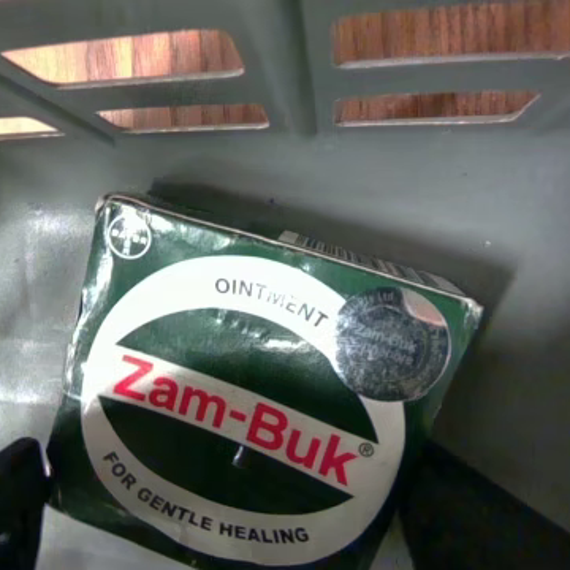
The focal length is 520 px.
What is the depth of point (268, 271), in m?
0.08
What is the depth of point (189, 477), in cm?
9.1
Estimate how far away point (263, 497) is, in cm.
8.9
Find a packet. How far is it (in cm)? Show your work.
Position in the image: (268, 347)
Endpoints: (68, 359), (423, 440)
Apparent size = sqrt((423 - 68)^2 + (440 - 359)^2) = 364 px
Actual size ≈ 6.2 cm
Depth = focal length * actual size / apparent size = 520 * 6.2 / 364 = 8.9 cm
